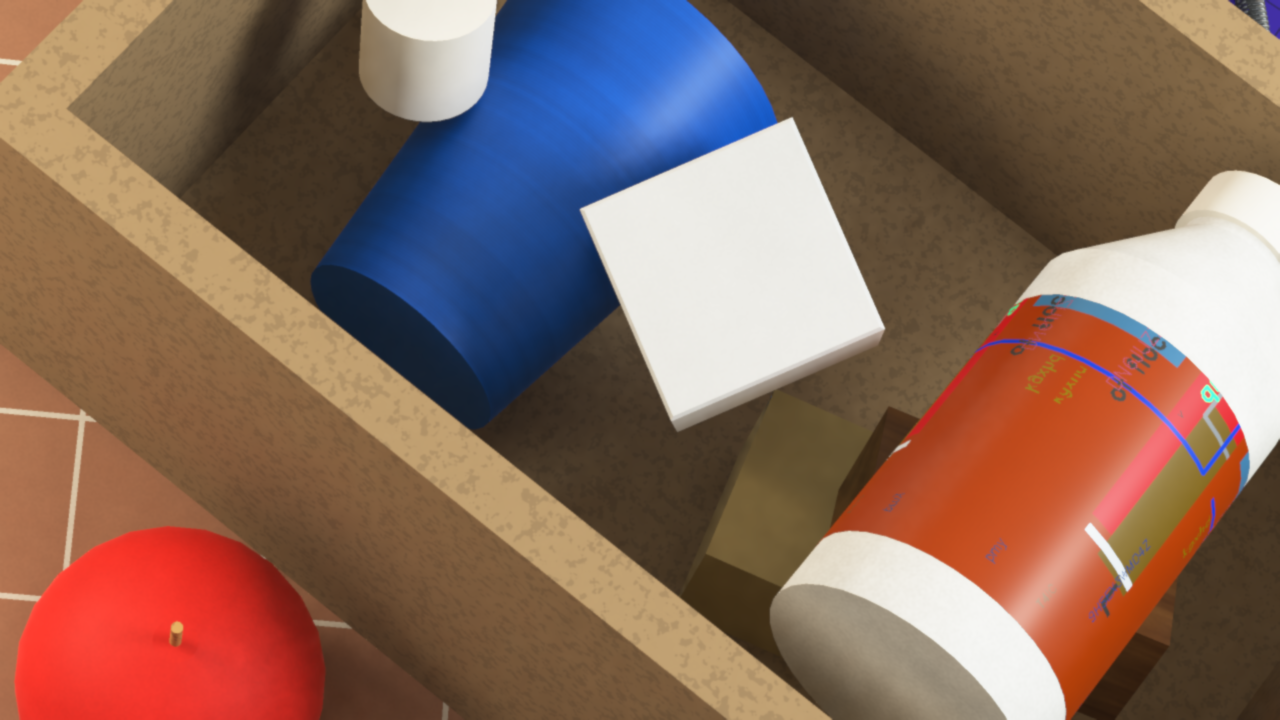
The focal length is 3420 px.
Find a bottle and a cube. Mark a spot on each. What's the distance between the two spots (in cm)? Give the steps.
Bottle: pixel (1053, 480), depth ≈ 68.5 cm
Cube: pixel (734, 274), depth ≈ 71.3 cm
Offset across the image ≈ 7.6 cm
Depth offset = 71.3 - 68.5 = 2.8 cm
Total distance = √(offset across the image² + depth offset²) = √(7.6² + 2.8²) = 8.1 cm
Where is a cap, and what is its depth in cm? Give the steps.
Pixel: (426, 55)
Edges: (359, 61), (489, 61)
Size in the image = 489 - 359 = 130 px
Real size ≈ 2.9 cm
Distance from the camera = focal length × real size / size in the image = 3420 × 2.9 / 130 = 76.3 cm
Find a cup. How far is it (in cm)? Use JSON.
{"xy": [510, 189], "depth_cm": 75.7}
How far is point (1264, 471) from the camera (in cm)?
83.6
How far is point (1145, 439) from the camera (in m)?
0.69
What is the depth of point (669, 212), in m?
0.71
